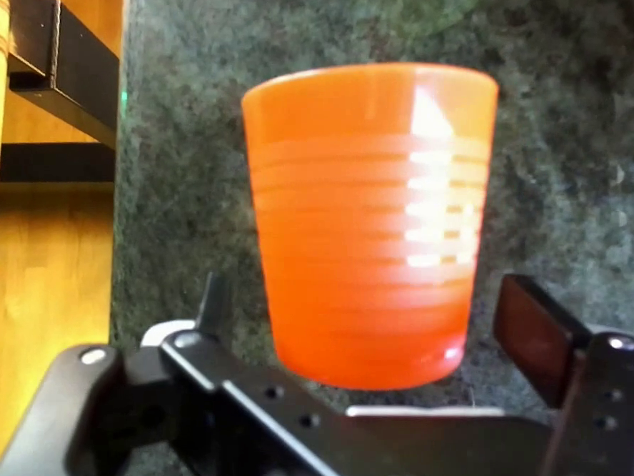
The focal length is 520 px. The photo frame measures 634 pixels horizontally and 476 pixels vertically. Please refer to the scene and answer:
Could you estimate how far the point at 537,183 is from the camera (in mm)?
198

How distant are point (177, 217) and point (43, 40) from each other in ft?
1.361

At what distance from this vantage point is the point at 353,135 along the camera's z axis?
121 millimetres

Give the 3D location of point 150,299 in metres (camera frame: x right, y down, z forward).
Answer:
(-0.068, 0.025, 0.206)

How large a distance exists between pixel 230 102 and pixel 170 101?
0.086 ft

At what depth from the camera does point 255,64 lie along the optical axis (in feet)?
0.694

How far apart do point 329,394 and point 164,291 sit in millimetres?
76

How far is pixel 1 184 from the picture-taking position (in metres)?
1.198

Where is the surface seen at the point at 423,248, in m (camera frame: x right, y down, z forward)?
(0.026, 0.003, 0.130)

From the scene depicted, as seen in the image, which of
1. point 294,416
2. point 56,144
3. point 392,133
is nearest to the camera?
point 294,416

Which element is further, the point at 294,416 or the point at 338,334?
the point at 338,334

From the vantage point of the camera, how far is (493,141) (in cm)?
20.1

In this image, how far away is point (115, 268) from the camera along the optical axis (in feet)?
0.696

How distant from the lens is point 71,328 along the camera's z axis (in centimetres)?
117.3

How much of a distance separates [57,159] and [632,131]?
1151 mm

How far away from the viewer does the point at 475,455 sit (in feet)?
0.290

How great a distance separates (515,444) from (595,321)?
4.68 inches

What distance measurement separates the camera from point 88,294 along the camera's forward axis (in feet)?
3.863

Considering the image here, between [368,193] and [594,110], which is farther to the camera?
[594,110]

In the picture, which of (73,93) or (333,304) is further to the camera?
(73,93)

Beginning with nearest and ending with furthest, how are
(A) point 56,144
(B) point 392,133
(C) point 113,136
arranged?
(B) point 392,133 → (C) point 113,136 → (A) point 56,144

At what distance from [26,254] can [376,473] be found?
131.9 centimetres

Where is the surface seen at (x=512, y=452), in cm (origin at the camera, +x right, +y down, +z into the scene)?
(3.2, 3.5, 9.0)
